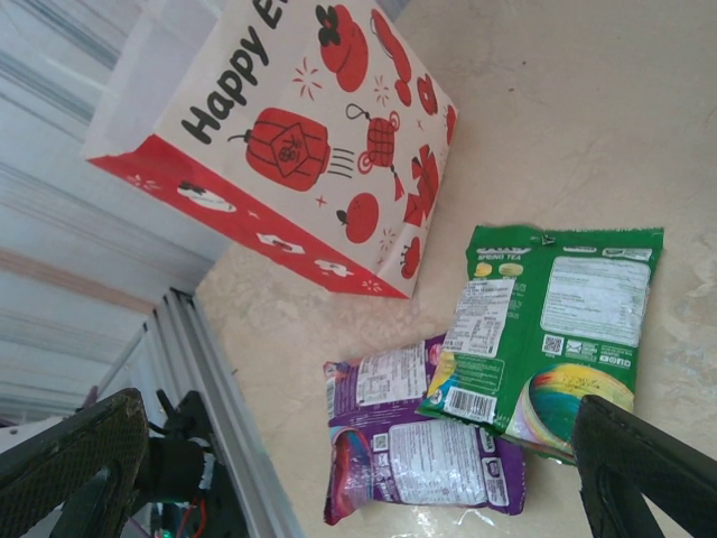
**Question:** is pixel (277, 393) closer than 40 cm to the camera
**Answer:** No

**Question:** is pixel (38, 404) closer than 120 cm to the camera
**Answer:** Yes

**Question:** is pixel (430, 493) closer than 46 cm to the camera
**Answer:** Yes

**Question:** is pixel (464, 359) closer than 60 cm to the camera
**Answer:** Yes

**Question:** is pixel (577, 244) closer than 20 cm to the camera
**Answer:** No

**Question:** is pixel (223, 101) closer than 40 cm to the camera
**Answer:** Yes

